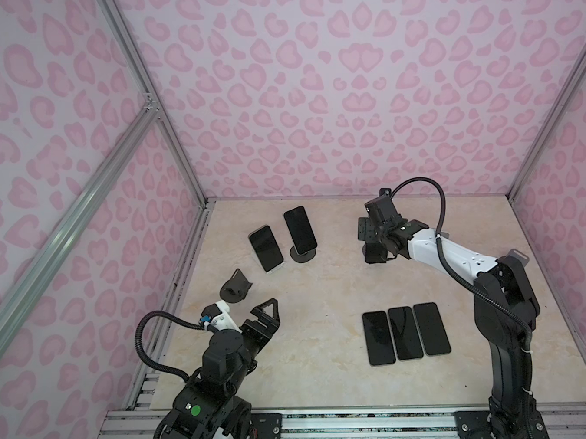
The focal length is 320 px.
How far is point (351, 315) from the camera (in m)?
0.935
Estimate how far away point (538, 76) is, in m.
0.927
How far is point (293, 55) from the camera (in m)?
0.879
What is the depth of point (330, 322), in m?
0.920
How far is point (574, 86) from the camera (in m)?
0.914
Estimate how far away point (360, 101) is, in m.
0.980
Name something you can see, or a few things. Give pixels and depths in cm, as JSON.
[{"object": "silver smartphone on round stand", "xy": [301, 231], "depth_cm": 98.7}, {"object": "dark round front phone stand", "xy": [235, 290], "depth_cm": 92.2}, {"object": "dark round stand", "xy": [303, 257], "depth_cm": 104.9}]
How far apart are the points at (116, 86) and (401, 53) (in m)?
0.737
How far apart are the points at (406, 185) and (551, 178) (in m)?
0.576
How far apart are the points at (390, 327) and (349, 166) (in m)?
0.569
